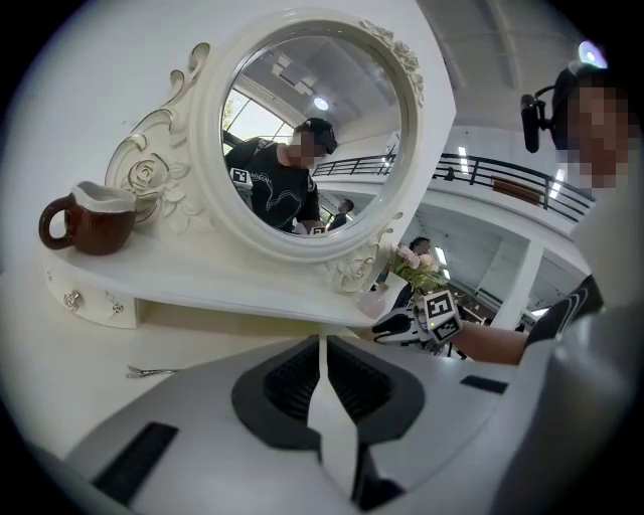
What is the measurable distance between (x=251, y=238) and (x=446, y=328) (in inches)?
16.38

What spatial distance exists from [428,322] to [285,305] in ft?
0.938

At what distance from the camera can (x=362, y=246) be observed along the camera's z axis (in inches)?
16.66

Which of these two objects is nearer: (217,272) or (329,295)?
(217,272)

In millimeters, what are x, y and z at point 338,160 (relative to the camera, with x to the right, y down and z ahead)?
(663, -3754, 5128)

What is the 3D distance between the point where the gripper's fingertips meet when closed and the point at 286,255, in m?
0.220

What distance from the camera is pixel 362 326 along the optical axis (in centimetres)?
37.1

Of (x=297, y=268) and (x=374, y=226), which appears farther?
(x=374, y=226)

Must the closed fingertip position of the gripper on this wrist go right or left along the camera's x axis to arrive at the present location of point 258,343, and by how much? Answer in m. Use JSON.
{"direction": "left", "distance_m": 0.124}

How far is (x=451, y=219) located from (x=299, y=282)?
3105 mm

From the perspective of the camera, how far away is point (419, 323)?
293 millimetres

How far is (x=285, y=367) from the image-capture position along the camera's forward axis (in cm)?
6.4

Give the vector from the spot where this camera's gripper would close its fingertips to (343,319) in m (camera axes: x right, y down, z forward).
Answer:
(0.043, 0.082, 0.215)

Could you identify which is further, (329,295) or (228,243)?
(329,295)

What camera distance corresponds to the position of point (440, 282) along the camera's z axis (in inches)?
16.93

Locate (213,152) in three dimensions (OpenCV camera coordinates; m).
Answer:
(-0.158, -0.158, 0.168)

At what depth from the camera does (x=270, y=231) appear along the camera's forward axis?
0.275 meters

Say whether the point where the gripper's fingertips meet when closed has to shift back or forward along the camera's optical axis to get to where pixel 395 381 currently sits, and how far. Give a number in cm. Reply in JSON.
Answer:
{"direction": "back", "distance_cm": 6.2}

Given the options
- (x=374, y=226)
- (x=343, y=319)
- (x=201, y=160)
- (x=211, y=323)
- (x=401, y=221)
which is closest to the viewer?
(x=201, y=160)

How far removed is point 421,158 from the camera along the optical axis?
1.292 feet

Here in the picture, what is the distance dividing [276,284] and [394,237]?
0.405 m

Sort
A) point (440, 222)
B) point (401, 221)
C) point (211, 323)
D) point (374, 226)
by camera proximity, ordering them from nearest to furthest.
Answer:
point (211, 323)
point (374, 226)
point (401, 221)
point (440, 222)

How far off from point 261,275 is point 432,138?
72.9cm

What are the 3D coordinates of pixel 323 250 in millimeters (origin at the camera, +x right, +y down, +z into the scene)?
(6, -19, 345)

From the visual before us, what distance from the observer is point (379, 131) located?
3.793 meters

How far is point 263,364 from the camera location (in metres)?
0.062

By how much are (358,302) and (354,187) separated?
4243mm
